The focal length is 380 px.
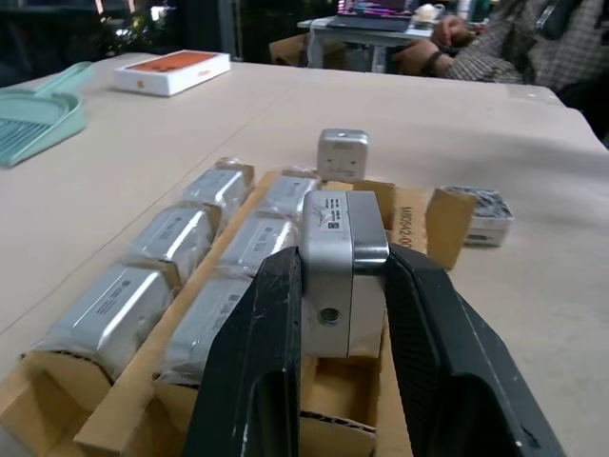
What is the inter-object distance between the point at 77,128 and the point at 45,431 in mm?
349

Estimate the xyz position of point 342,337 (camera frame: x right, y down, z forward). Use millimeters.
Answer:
(11, 30, 106)

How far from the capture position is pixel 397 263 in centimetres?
8.6

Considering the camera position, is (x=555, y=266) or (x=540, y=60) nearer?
(x=555, y=266)

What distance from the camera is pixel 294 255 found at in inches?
3.70

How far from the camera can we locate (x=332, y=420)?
0.109 meters

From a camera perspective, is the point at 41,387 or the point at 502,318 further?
the point at 502,318

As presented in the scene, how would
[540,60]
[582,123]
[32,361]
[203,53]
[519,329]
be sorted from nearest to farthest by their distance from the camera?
[32,361], [519,329], [582,123], [203,53], [540,60]

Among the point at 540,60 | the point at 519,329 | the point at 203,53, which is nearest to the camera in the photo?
the point at 519,329

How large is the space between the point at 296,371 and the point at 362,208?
59mm

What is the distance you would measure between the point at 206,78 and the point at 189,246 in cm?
47.2

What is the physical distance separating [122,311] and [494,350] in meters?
0.128

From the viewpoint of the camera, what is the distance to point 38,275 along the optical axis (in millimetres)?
213

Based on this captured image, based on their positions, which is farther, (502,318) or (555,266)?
(555,266)

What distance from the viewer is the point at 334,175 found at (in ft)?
1.035

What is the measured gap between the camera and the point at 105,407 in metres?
0.121

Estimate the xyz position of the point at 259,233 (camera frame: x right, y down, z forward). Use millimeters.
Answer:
(-21, 2, 176)

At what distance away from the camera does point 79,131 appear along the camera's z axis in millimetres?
400

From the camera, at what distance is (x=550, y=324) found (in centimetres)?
19.1

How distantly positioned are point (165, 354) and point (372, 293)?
2.95 inches

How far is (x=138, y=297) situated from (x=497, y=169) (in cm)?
32.2

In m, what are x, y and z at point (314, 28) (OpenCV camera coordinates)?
(0.037, -0.727, 1.341)

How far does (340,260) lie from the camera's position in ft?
0.303
